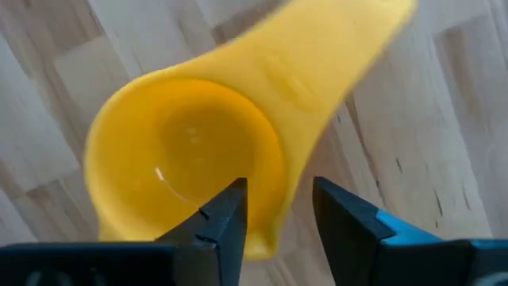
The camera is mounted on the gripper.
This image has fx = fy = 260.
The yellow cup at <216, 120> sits 4.2 cm from the gripper's fingertips.
